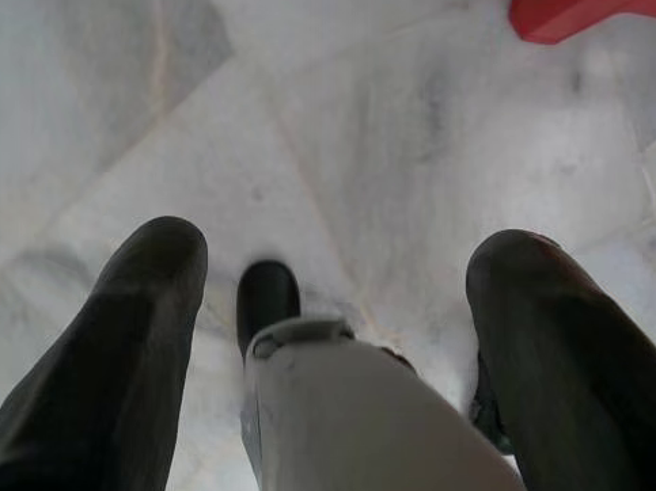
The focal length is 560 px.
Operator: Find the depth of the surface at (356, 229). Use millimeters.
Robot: 632 millimeters from the camera.
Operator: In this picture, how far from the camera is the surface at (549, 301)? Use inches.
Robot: Close to 3.1 inches.
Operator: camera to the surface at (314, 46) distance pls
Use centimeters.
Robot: Roughly 61.2 centimeters from the viewpoint.
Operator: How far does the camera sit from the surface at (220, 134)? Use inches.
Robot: I'd say 23.9 inches.
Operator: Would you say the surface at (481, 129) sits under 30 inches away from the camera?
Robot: Yes
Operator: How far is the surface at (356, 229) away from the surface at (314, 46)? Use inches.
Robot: It comes to 8.3 inches.
